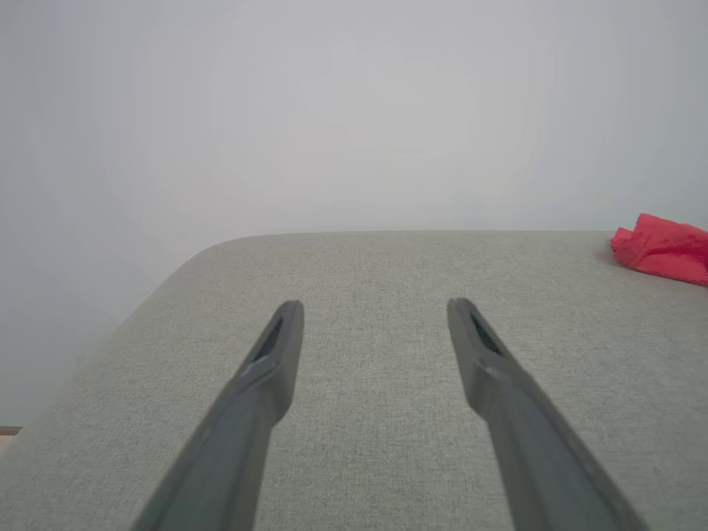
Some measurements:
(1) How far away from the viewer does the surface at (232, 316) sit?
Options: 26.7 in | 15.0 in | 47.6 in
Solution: 15.0 in
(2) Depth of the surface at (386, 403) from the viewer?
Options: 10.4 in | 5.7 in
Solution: 10.4 in
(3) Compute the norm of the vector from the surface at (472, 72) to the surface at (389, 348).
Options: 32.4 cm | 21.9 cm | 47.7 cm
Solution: 47.7 cm
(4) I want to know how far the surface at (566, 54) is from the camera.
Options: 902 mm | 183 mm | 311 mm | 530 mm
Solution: 530 mm
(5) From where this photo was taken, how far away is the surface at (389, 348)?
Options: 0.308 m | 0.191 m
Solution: 0.308 m
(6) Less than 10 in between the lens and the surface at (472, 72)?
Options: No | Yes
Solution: No
